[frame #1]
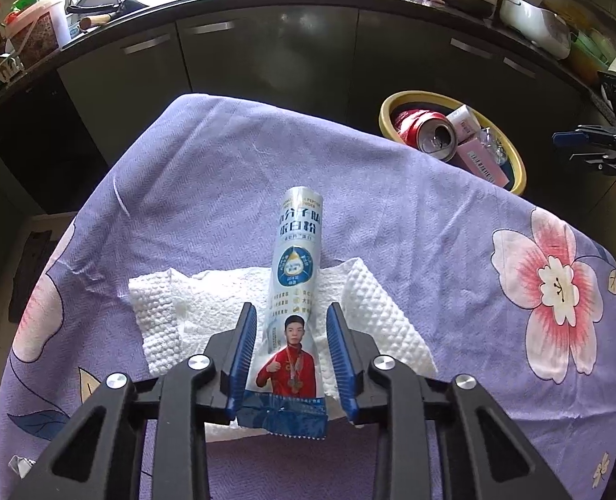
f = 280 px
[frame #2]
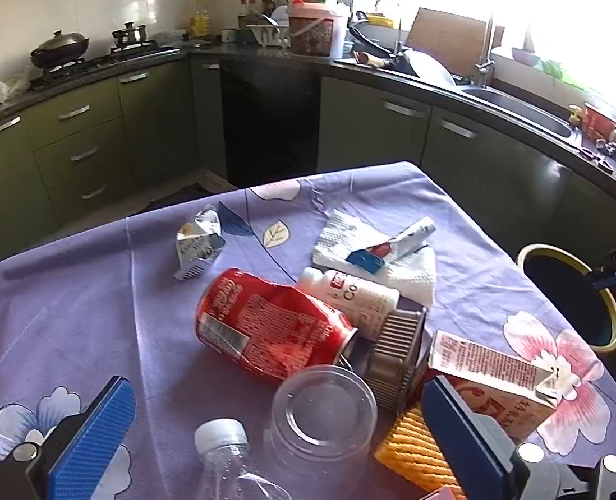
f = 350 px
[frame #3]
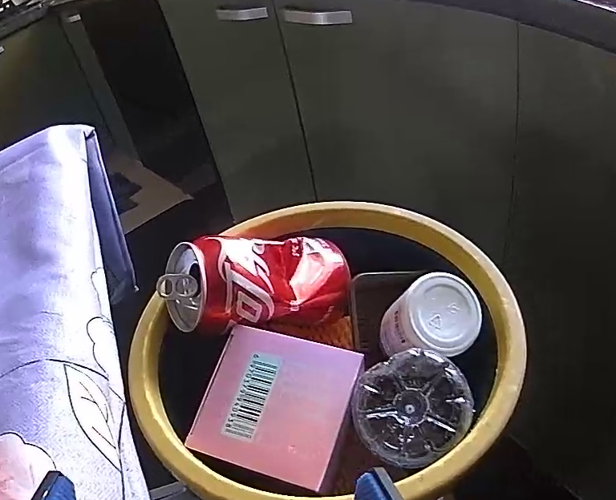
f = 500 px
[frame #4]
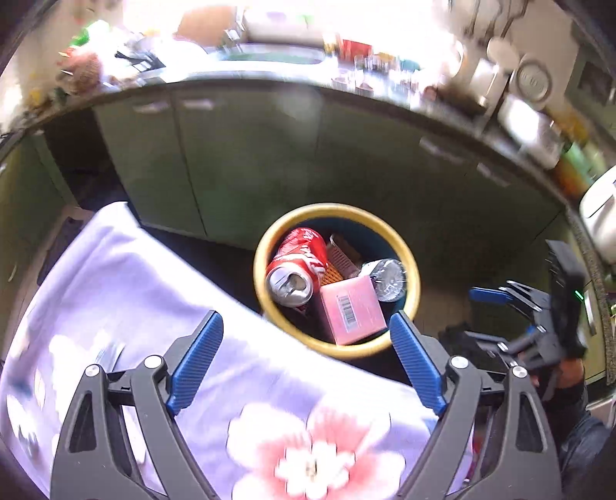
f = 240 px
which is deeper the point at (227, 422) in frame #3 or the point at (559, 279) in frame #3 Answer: The point at (559, 279) in frame #3.
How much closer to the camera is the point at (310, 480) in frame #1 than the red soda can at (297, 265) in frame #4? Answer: 16.6 centimetres.
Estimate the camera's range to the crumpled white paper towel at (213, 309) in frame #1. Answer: 13.2 centimetres.
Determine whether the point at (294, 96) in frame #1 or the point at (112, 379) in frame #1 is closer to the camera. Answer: The point at (112, 379) in frame #1.
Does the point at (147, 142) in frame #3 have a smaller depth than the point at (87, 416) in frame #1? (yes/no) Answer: No.
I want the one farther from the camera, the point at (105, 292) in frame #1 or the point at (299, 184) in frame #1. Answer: The point at (299, 184) in frame #1.
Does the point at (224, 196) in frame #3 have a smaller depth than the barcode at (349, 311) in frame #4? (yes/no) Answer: No.
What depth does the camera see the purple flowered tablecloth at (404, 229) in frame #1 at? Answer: 17.4 centimetres.
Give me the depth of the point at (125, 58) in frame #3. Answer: 129.0 centimetres.
